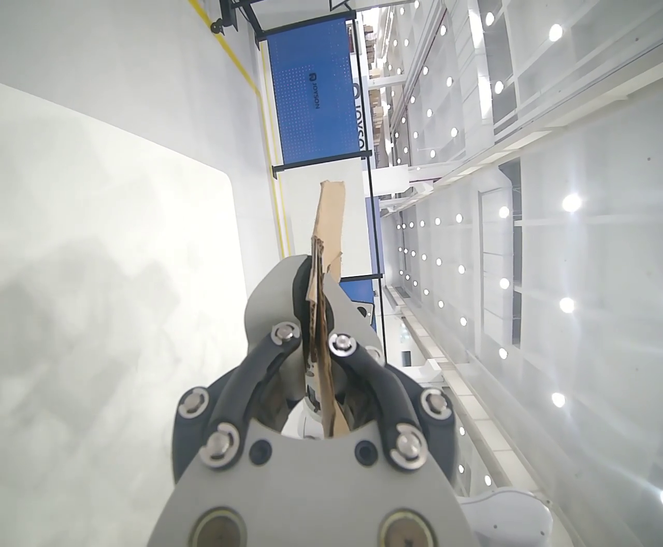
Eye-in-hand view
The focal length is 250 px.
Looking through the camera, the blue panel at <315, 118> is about 2.83 m away.
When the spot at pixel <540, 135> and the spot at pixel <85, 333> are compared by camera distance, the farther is the spot at pixel <540, 135>.
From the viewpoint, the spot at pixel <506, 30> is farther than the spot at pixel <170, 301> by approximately 2.92 m.
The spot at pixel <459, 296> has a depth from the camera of 5.56 m.
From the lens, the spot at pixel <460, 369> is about 5.45 m away.
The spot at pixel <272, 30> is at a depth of 2.70 m.
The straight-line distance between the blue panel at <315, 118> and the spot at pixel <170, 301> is 3.10 m.
